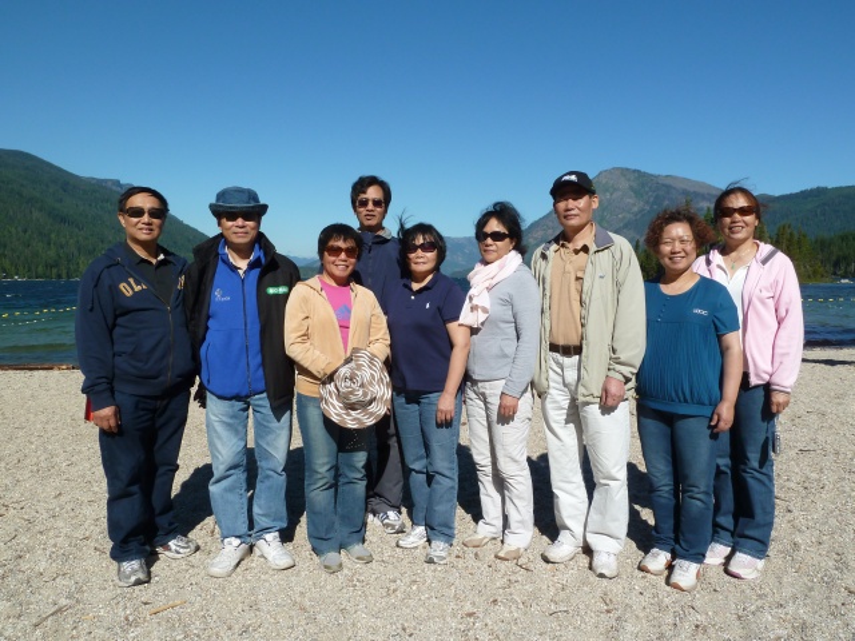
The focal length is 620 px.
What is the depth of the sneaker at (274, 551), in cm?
282.5
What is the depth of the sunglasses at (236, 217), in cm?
267.0
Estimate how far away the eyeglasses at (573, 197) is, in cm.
272.0
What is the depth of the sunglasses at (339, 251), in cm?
272.0
